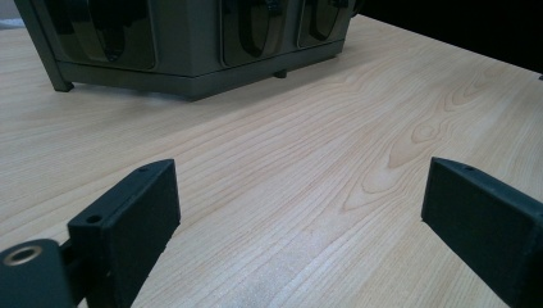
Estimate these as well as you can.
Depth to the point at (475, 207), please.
7.4 cm
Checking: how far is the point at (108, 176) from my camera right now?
17.2 cm
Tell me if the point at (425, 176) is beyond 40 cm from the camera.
No
